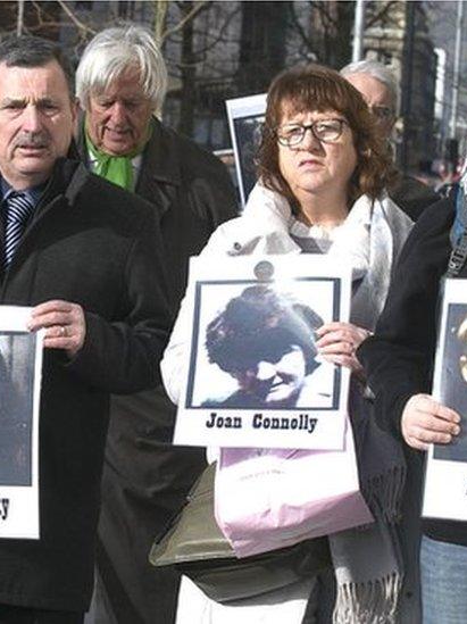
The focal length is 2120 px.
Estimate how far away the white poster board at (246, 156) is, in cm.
714.5
